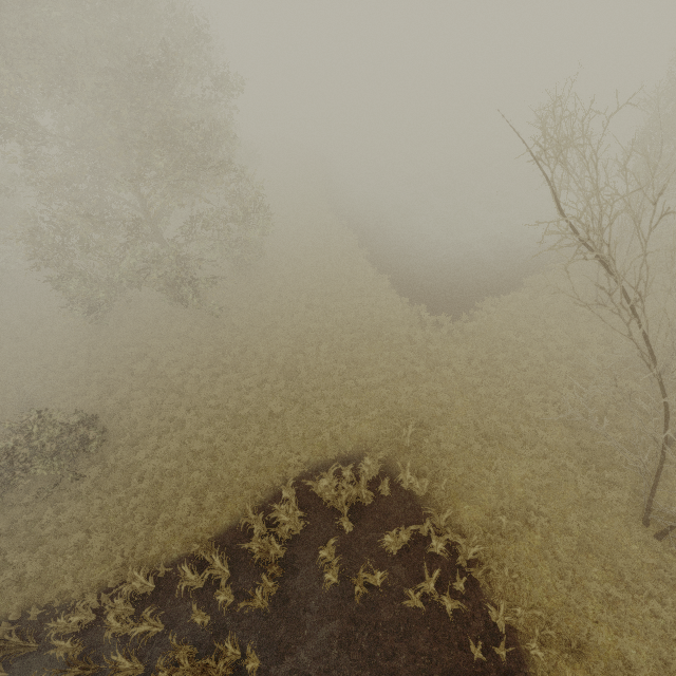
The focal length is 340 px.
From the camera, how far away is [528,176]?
32.0 metres

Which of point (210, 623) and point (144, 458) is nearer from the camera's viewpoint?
point (210, 623)

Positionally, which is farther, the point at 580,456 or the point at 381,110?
the point at 381,110

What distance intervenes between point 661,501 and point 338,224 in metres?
26.6

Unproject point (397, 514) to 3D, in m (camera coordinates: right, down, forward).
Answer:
(2.16, 6.39, 12.21)

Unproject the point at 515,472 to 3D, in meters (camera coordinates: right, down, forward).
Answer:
(6.64, 5.02, 12.60)

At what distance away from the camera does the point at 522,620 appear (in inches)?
353

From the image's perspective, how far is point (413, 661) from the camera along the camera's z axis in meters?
9.42

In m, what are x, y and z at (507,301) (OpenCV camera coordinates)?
(9.55, -2.05, 19.05)

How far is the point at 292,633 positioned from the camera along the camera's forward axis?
10305 mm

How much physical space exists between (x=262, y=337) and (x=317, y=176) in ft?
91.8

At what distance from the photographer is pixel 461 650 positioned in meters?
9.43

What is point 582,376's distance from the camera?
14875 mm

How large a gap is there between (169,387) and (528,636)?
59.4ft

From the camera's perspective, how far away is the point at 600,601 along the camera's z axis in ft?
31.7

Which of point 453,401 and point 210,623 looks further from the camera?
point 453,401

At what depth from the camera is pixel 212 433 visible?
15617mm

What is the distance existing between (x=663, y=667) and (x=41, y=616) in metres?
18.8

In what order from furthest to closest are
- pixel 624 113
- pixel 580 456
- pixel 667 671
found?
pixel 624 113 > pixel 580 456 > pixel 667 671

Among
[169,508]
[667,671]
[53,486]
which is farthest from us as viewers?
[53,486]

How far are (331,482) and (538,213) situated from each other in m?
26.1

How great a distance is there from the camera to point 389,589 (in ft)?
35.1
